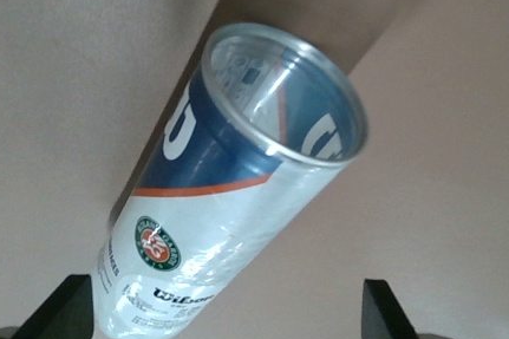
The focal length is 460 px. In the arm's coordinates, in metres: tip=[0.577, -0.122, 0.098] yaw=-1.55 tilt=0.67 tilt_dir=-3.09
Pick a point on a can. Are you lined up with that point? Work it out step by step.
Can: at (197, 196)
Going straight down, the gripper lands at: (229, 225)
Error right in the picture ≈ -0.013 m
Error up in the picture ≈ 0.012 m
Picture right, in the arm's axes = (cos(yaw), sin(yaw)) = (cos(-1.55), sin(-1.55)) = (0.021, -1.000)
Picture up, in the arm's axes = (-sin(yaw), cos(yaw)) = (1.000, 0.021)
Move = error right × picture right + error up × picture up = -0.013 × (0.021, -1.000) + 0.012 × (1.000, 0.021) = (0.012, 0.013) m
New position = tip + move = (0.577, -0.122) + (0.012, 0.013) = (0.589, -0.109) m
Distance to move = √(0.012² + 0.013²) = 0.018 m
Lined up (within 0.02 m)? 0.018 < 0.02, so yes
